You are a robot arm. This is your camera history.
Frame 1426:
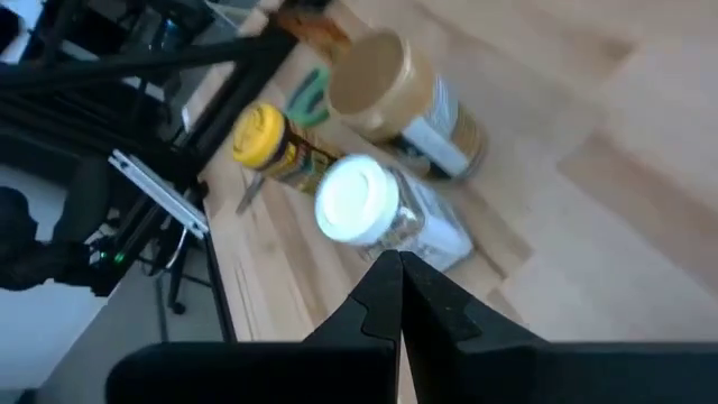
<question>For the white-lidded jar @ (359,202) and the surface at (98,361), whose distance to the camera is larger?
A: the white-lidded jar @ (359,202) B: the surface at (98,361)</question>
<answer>B: the surface at (98,361)</answer>
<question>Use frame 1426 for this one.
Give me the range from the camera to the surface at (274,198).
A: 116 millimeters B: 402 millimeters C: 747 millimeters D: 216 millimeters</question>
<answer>B: 402 millimeters</answer>
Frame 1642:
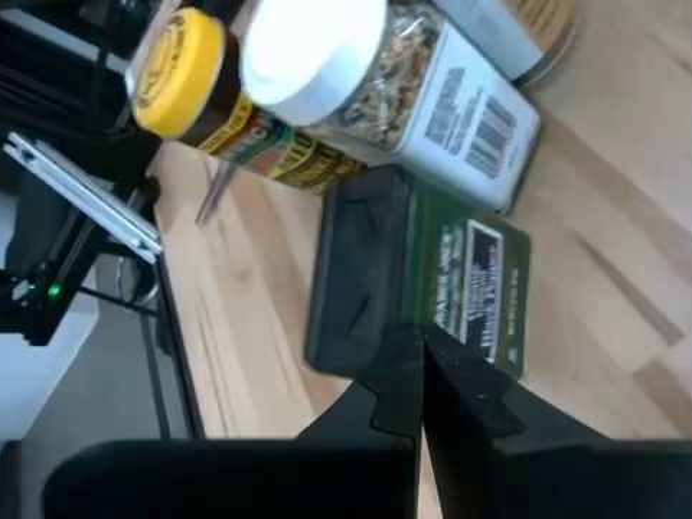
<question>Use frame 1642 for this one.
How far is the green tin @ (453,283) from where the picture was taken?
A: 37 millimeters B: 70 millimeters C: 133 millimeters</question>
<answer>C: 133 millimeters</answer>
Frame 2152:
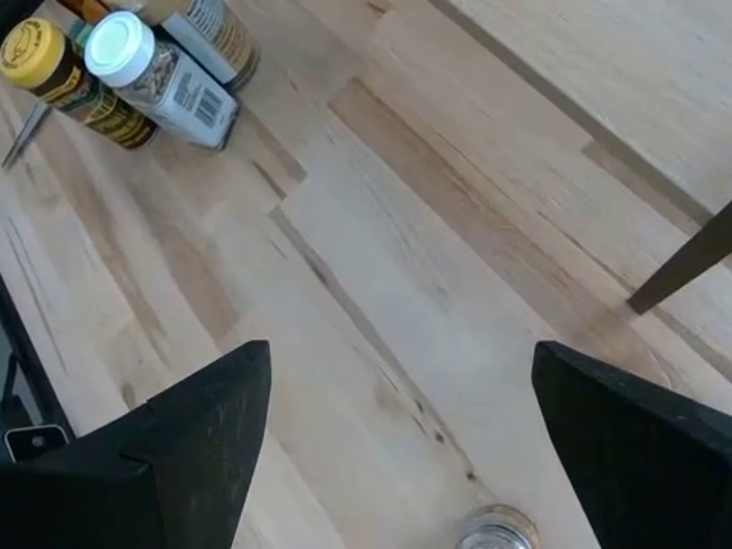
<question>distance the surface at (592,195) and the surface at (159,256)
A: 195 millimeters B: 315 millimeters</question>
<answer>B: 315 millimeters</answer>
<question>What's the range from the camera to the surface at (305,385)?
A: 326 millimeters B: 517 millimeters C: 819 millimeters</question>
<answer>A: 326 millimeters</answer>
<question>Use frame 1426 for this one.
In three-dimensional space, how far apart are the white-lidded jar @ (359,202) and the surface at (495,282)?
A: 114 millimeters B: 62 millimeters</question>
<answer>A: 114 millimeters</answer>
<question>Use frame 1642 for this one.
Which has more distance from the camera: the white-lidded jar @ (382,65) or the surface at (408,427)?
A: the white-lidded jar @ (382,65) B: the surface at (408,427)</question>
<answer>A: the white-lidded jar @ (382,65)</answer>
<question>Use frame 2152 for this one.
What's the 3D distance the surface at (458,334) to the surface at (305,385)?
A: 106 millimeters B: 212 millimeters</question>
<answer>A: 106 millimeters</answer>
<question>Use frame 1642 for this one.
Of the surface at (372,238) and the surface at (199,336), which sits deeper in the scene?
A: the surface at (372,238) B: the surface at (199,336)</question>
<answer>B: the surface at (199,336)</answer>
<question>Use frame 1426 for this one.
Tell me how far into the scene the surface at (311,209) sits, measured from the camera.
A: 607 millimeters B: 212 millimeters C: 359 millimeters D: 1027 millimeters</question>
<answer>C: 359 millimeters</answer>
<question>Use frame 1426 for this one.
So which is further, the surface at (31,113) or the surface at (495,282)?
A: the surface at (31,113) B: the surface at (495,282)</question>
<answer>A: the surface at (31,113)</answer>
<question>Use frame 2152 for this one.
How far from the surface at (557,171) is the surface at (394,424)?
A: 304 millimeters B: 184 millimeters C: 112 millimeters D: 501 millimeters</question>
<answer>B: 184 millimeters</answer>
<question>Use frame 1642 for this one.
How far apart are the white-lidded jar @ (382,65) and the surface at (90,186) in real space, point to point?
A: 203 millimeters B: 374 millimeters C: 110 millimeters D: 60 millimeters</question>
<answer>B: 374 millimeters</answer>
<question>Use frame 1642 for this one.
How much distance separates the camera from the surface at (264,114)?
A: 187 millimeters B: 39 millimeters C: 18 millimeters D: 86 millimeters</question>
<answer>A: 187 millimeters</answer>
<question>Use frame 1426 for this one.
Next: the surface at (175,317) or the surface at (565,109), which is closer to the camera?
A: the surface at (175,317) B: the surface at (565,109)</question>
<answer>B: the surface at (565,109)</answer>
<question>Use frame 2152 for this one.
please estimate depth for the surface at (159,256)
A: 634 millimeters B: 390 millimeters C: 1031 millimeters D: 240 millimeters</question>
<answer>B: 390 millimeters</answer>
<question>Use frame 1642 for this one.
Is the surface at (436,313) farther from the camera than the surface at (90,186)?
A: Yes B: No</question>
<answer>B: No</answer>
